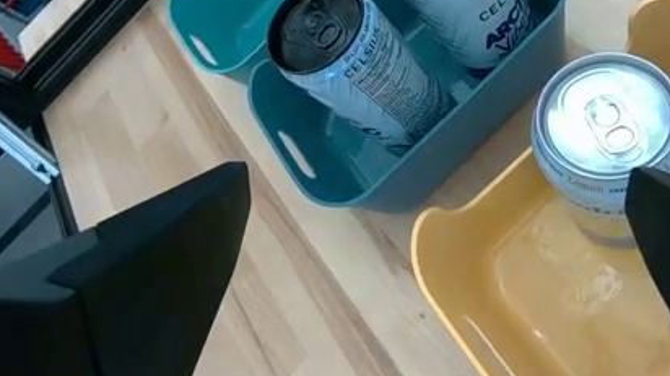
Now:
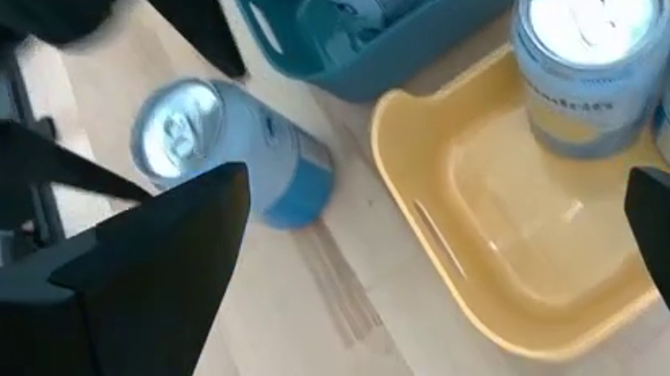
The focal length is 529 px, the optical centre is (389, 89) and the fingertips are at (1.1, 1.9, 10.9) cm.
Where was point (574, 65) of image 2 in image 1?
[600, 176]
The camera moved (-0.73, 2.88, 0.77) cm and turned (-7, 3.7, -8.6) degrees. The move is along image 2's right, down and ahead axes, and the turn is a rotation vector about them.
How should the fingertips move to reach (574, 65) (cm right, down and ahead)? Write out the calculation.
Same point in image 1: (600, 176)
Lens distortion: small
Corrected for the turn = (600, 176) rotated by (7, -3.7, 8.6) degrees = (549, 136)
Shift in y = 136 − 65 = 71 px
Pixels from centre = 136 − 89 = 47 px
Depth = (focal length × move down − pixels from centre × move ahead) ÷ shift = (529 × 2.88 − 47 × 0.77) ÷ 71 = (1523.52 − 36.19) ÷ 71 = 1487.33 ÷ 71 = 20.9 cm
Right of the camera = (x − centre x) × depth ÷ focal length = (574 − 389) × 20.9 ÷ 529 = 7.3 cm
Down from the camera = (y − centre y) × depth ÷ focal length = (65 − 89) × 20.9 ÷ 529 = -0.9 cm
Offset = (right, down, depth) − fingertips = (7.3, -0.9, 20.9) − (1.1, 1.9, 10.9) = (6.2, -2.8, 10.0) cm
If I closed now, would that point be between the fingertips? no
